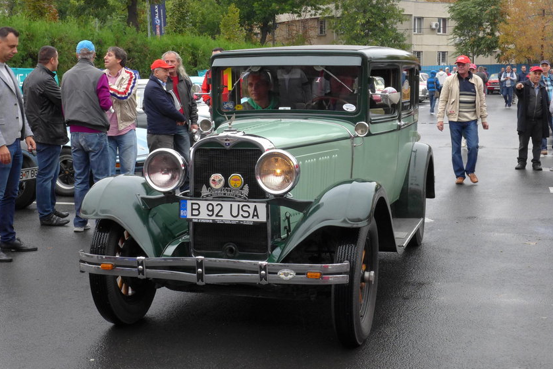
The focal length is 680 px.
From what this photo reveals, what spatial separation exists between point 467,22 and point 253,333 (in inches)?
2445

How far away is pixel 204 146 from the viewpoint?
4458 mm

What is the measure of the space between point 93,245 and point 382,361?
2039 mm

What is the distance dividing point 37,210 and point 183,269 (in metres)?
4.86

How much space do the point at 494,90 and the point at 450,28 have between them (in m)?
26.6

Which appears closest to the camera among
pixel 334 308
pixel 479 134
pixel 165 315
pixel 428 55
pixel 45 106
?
pixel 334 308

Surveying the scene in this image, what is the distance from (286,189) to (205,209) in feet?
1.85

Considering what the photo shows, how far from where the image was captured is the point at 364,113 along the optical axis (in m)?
5.51

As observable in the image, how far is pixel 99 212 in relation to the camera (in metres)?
4.60

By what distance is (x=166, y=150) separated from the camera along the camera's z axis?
4.49 metres

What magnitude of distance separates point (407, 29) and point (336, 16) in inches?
397

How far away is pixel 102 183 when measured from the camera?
484 centimetres

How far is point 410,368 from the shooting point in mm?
4037

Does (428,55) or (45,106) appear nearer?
(45,106)

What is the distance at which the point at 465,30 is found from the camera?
2482 inches

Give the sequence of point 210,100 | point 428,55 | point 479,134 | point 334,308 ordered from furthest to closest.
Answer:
point 428,55 > point 479,134 > point 210,100 > point 334,308

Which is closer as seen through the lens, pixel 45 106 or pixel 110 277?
pixel 110 277

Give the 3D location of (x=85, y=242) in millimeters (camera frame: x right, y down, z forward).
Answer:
(-2068, 632, 7410)

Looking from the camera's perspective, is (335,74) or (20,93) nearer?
(335,74)

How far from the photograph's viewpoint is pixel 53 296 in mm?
5569

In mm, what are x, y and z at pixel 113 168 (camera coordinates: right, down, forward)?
(-1947, -193, 8149)

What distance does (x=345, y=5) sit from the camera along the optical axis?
53.5m

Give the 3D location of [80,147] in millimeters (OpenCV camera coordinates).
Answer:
(-2196, -417, 7650)
